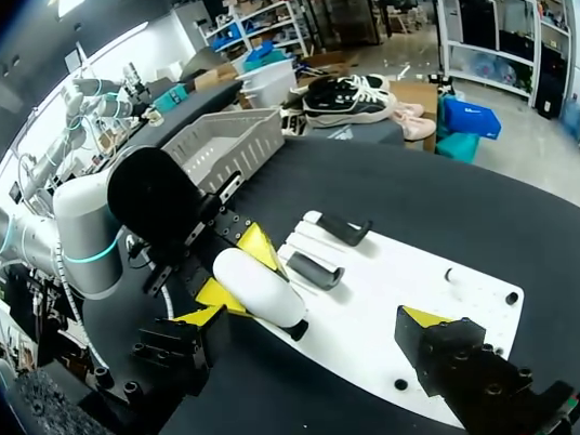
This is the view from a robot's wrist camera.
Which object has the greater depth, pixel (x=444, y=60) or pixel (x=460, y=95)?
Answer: pixel (x=444, y=60)
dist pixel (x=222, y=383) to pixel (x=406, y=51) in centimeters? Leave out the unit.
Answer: 474.8
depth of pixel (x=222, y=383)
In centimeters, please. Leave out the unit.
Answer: 21.0
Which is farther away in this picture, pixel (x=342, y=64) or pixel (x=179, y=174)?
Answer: pixel (x=342, y=64)
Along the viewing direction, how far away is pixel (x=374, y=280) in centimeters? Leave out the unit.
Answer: 22.2
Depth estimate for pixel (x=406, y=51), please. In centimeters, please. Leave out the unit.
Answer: 293.8
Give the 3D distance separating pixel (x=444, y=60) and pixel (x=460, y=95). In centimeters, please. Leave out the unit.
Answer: 150.5
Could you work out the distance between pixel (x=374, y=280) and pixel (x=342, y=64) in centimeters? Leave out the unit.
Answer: 269.8
